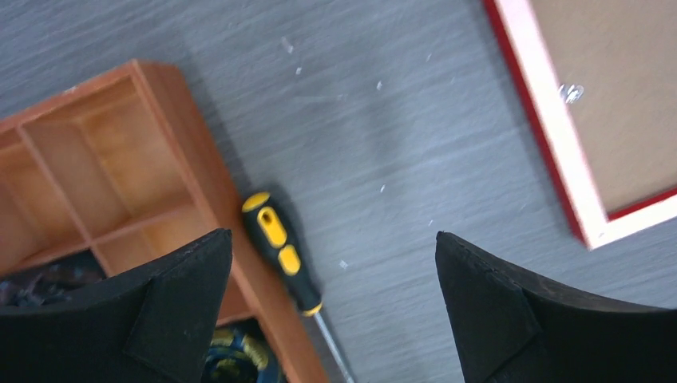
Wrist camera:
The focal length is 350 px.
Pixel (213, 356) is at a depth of 0.227 m.
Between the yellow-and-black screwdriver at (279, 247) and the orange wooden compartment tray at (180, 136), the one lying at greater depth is the yellow-and-black screwdriver.
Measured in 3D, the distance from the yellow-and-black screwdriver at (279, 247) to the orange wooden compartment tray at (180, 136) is 0.098 m.
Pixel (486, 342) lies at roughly 0.098 m from the camera.
